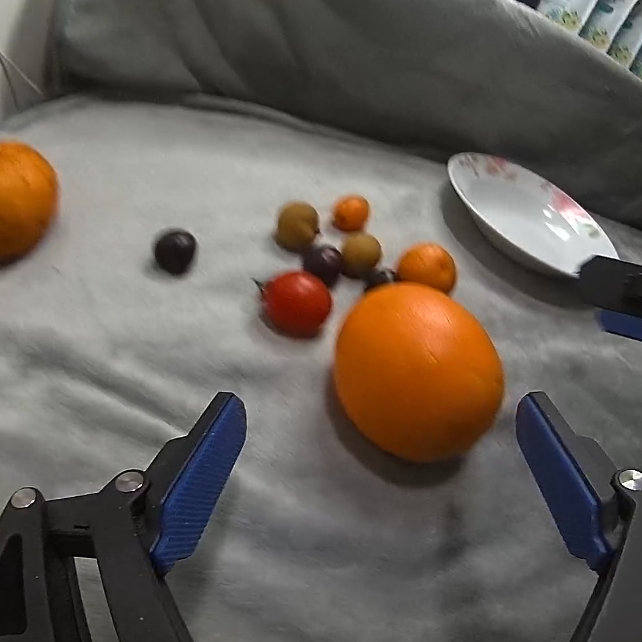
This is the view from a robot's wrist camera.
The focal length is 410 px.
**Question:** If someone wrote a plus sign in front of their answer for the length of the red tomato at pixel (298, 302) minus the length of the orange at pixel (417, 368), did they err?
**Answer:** yes

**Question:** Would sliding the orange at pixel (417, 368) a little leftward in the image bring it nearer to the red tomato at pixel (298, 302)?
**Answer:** yes

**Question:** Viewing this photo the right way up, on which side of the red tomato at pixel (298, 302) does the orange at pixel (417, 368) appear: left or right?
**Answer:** right

